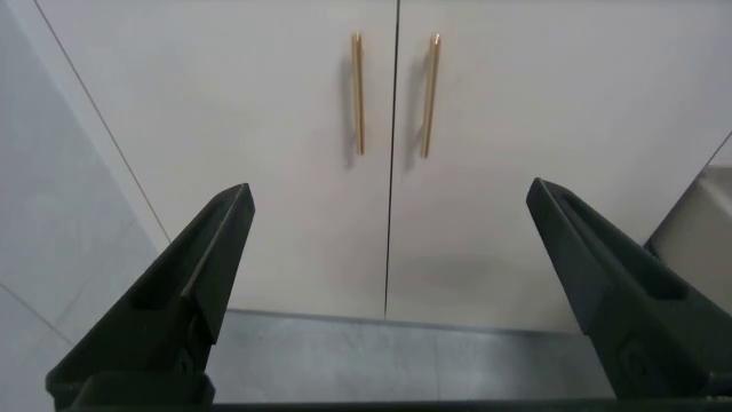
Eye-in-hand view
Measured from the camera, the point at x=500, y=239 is 22.2 inches away.
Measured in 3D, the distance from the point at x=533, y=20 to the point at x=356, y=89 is 6.9 inches.
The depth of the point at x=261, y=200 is 21.4 inches.
